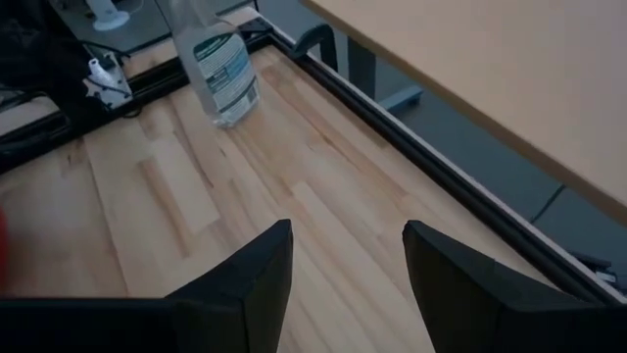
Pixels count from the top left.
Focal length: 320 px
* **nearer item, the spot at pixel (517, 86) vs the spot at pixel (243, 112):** the spot at pixel (517, 86)
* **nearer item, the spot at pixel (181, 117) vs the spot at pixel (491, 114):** the spot at pixel (491, 114)
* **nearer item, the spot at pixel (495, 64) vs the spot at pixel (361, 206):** the spot at pixel (361, 206)
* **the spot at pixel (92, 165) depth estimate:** 50.5 cm
